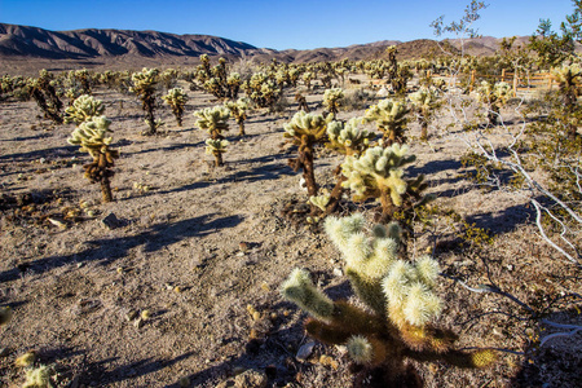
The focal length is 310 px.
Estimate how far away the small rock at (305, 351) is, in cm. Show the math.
Opposite edges: (314, 341), (296, 360)
Physical size ≈ 29.6 cm
Apparent size = √((314 - 296)² + (360 - 341)²) = 26 px
Distance = focal length · physical size / apparent size = 310 · 29.6 / 26 = 352.9 cm
